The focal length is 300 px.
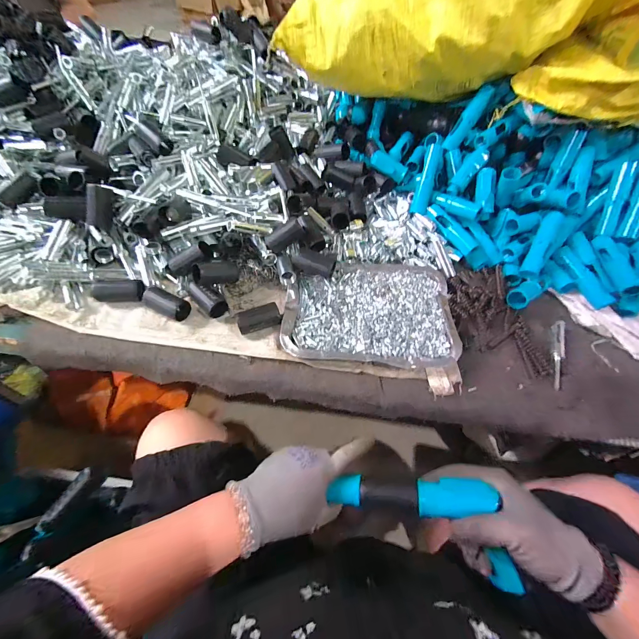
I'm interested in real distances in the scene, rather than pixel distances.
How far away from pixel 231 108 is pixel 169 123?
173mm

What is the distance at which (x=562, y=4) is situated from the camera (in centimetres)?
42.6

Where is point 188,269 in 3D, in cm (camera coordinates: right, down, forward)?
(-19.6, -7.5, 44.8)

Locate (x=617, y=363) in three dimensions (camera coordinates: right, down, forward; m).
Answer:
(0.453, 0.067, 0.454)

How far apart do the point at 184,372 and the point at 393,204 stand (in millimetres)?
510

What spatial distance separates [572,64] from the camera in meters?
0.48

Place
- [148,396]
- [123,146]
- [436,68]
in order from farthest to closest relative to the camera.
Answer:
[148,396], [123,146], [436,68]

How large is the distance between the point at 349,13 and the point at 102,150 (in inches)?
20.57

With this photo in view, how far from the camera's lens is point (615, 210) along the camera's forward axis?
532 mm

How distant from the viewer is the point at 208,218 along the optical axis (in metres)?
0.50

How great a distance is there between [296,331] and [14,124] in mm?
681

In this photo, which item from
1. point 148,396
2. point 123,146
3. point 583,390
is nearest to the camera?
point 583,390

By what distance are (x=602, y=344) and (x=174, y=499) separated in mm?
664

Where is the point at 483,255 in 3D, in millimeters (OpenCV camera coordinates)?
(303, -119, 553)

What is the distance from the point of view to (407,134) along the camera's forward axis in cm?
66.3

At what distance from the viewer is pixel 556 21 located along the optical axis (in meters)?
0.44

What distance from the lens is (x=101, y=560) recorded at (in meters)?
0.25

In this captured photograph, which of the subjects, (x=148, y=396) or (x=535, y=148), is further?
(x=148, y=396)

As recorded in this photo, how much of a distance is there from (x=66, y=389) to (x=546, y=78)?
1125 mm

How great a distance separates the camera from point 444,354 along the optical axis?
418 millimetres

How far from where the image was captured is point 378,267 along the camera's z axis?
0.51m

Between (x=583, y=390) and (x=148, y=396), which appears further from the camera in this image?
(x=148, y=396)
